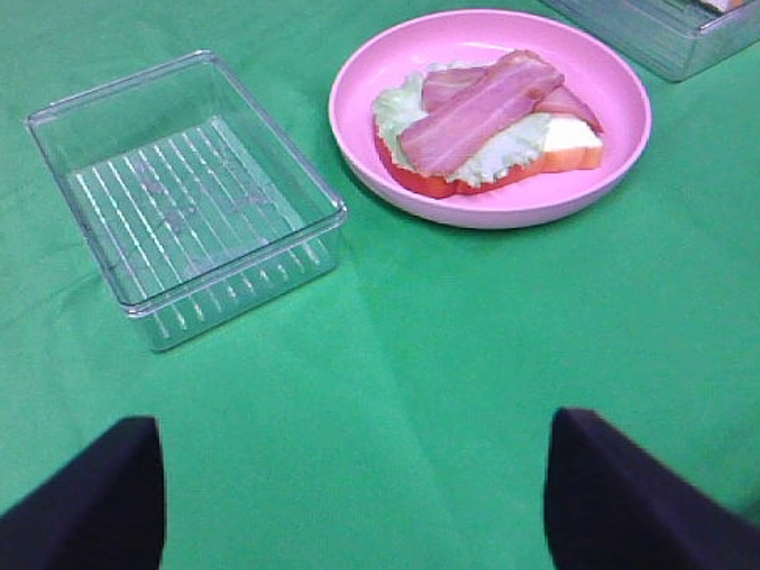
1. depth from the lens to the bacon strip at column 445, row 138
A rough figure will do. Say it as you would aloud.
four hundred eighty-seven millimetres
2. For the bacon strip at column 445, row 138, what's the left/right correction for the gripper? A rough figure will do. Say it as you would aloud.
right by sixty-five millimetres
